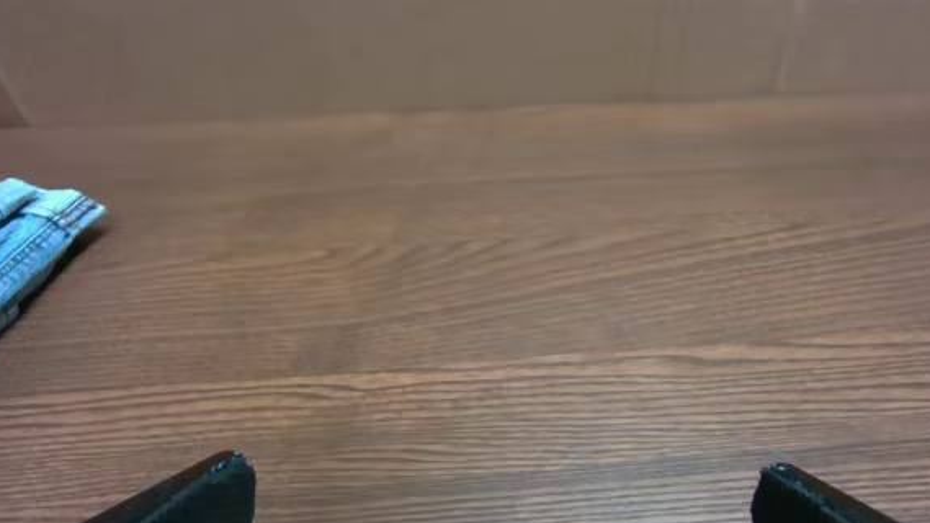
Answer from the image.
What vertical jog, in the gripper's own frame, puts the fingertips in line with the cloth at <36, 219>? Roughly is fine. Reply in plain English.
Go 4cm down.
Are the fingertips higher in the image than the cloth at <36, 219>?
No.
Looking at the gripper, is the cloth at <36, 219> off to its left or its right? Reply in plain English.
Confirmed: left.
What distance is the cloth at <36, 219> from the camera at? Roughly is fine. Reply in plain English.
Around 36cm.
